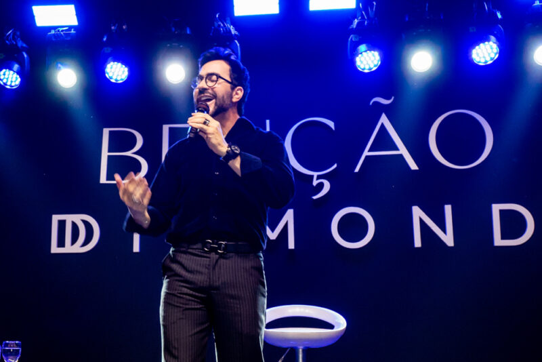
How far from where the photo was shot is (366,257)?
438cm

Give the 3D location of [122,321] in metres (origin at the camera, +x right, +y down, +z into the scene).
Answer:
(-1.28, 1.21, 4.41)

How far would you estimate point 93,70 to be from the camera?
15.7 ft

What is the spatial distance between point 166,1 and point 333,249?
2.73 m

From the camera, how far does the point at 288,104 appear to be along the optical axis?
15.2 feet

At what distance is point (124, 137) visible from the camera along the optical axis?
4.66m

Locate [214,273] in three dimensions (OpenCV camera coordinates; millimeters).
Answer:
(-232, 379, 2096)

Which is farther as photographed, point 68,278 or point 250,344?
point 68,278

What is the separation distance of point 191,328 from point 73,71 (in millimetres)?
3262

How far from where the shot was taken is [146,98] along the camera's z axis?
4719mm

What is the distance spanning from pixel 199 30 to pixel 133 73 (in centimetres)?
74

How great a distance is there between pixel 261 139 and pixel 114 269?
2578mm

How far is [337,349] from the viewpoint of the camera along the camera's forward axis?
14.1 ft

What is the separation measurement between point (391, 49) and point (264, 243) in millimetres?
2953

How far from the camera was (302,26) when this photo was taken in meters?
4.71

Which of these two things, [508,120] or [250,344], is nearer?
[250,344]

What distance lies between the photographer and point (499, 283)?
14.0ft

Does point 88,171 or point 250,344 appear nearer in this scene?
point 250,344

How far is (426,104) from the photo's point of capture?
179 inches

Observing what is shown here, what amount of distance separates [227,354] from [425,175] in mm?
2922

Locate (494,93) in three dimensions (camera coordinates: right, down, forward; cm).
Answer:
(197, -77, 451)
